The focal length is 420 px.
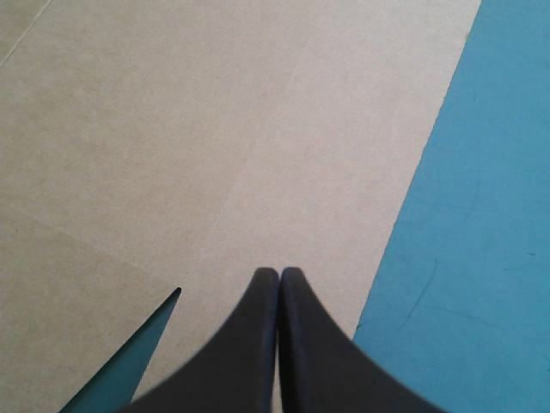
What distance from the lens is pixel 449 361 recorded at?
236mm

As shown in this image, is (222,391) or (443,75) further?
(443,75)

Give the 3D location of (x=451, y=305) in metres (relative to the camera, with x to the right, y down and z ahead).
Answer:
(0.102, 0.068, 0.245)

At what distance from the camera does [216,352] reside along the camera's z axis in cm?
7.7

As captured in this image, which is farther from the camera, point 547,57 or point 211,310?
point 547,57

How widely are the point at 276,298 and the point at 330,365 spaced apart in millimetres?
28

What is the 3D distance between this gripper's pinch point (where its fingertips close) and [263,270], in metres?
0.01

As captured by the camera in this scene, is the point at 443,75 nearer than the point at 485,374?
No

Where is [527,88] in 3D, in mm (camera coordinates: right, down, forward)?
(169, -66, 286)

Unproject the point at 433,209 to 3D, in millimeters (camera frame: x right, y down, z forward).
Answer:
(98, 14, 262)

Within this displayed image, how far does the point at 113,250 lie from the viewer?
255 mm

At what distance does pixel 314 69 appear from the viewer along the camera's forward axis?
0.959ft

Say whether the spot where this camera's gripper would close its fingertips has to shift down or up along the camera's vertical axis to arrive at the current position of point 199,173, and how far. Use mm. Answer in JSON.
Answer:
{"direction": "up", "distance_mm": 41}

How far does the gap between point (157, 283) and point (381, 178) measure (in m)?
0.15

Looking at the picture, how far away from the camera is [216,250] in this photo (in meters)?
0.26

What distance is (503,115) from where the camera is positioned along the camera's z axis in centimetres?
28.1

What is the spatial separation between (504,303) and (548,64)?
166 millimetres

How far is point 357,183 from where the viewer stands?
0.876 ft

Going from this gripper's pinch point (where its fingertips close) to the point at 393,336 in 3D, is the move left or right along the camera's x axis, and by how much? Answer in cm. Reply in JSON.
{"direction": "right", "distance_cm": 6.6}

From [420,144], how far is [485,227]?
64 millimetres

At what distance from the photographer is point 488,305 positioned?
0.803 feet

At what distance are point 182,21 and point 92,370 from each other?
0.23 m

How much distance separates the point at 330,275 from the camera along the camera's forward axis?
0.820 feet

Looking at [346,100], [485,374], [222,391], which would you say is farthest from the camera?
[346,100]

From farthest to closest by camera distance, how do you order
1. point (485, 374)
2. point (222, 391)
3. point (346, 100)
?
point (346, 100)
point (485, 374)
point (222, 391)

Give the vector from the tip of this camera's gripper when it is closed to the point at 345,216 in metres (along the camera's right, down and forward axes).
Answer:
(0.042, -0.014, 0.138)

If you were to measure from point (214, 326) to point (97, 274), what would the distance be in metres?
0.08
